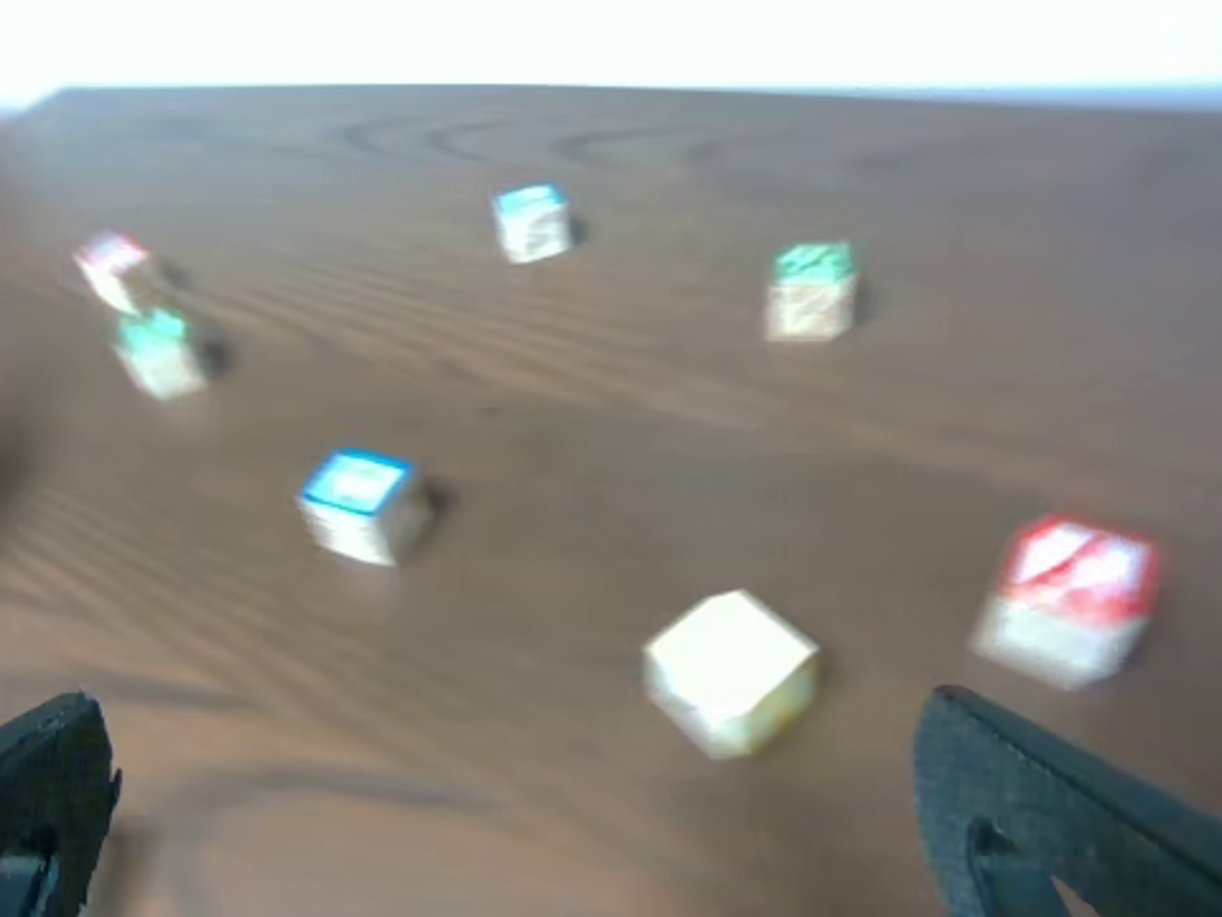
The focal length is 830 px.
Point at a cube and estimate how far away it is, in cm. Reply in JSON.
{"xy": [729, 663], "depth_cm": 23.6}
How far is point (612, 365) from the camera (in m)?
0.388
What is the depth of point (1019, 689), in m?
0.244
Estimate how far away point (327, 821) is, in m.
0.256
